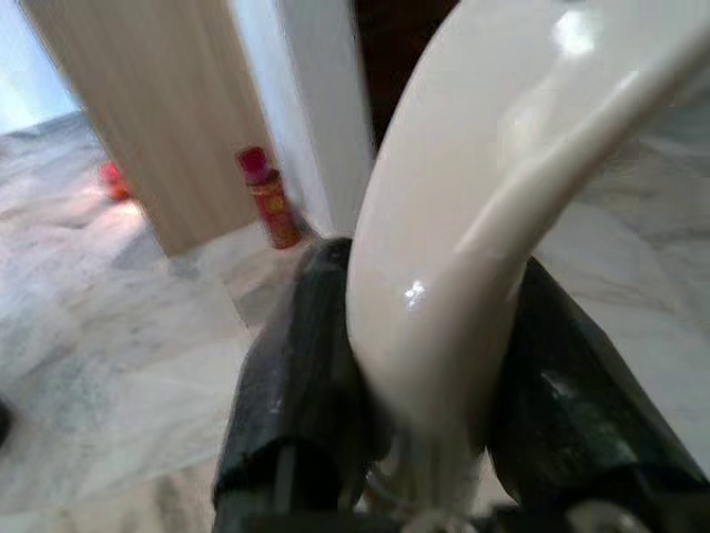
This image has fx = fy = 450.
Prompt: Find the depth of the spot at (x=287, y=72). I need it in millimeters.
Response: About 932 mm

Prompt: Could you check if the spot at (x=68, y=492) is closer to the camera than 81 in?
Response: Yes

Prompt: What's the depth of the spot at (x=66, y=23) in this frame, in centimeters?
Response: About 104.5 cm

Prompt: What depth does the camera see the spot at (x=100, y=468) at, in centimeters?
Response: About 93.3 cm

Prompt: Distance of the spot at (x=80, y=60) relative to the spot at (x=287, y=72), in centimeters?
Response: About 56.5 cm

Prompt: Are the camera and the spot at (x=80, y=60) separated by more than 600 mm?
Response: Yes

